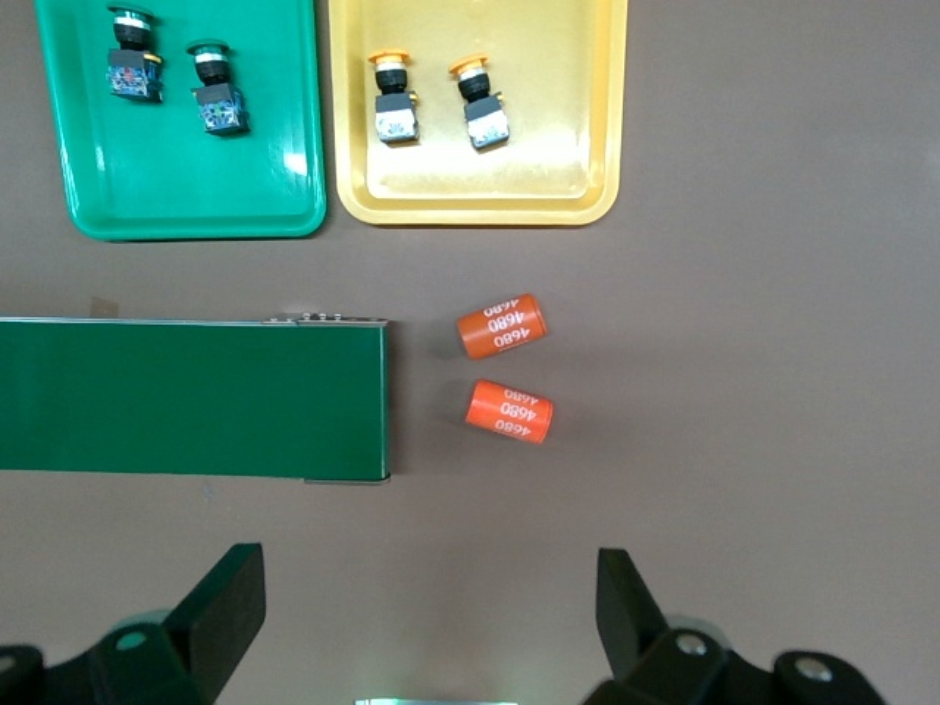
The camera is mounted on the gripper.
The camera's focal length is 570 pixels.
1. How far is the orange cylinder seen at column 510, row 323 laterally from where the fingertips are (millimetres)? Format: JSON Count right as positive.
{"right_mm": 50}
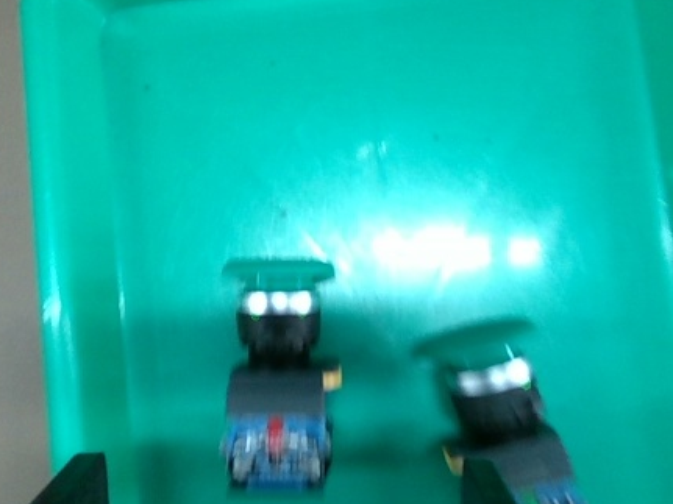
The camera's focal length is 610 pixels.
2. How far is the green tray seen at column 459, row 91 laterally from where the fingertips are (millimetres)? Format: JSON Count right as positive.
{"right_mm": 62}
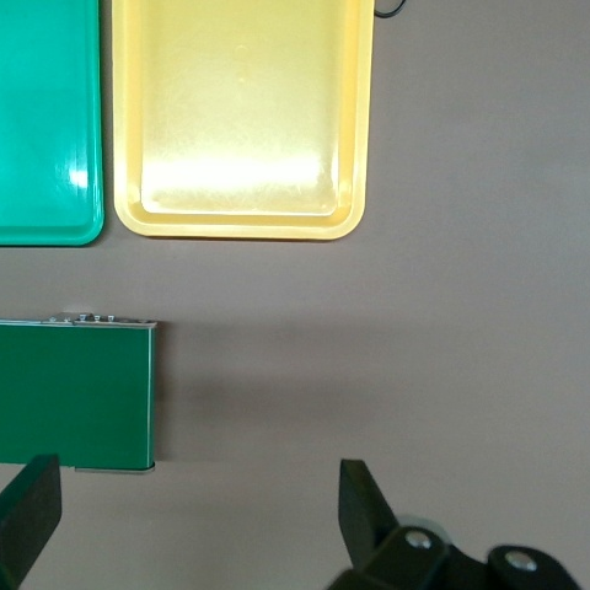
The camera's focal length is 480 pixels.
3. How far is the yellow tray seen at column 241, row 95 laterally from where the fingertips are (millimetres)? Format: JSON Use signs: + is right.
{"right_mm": 21}
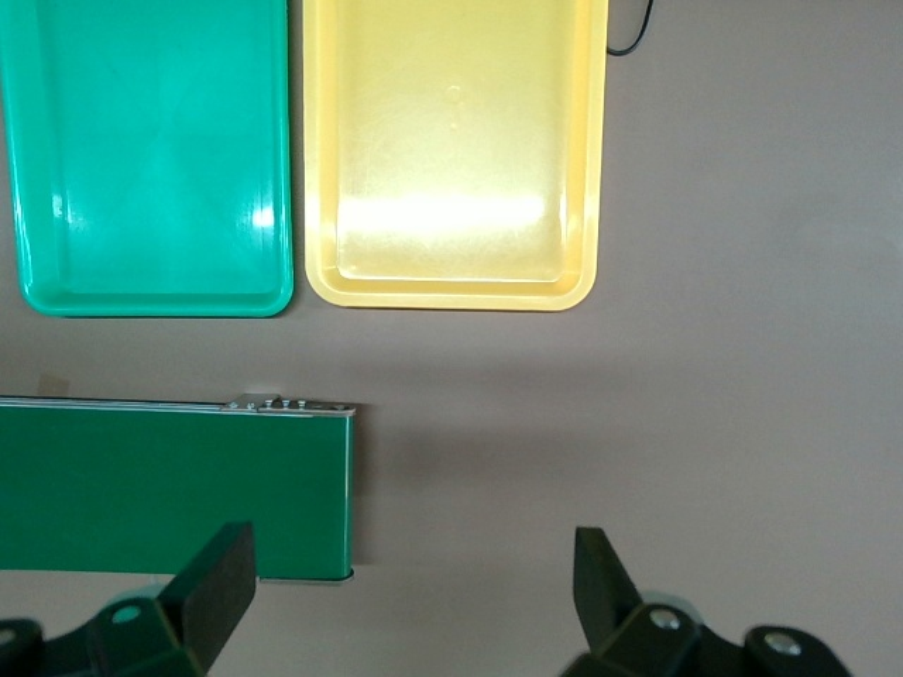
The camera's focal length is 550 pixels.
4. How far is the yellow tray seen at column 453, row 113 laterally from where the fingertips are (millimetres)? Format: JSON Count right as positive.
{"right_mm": 13}
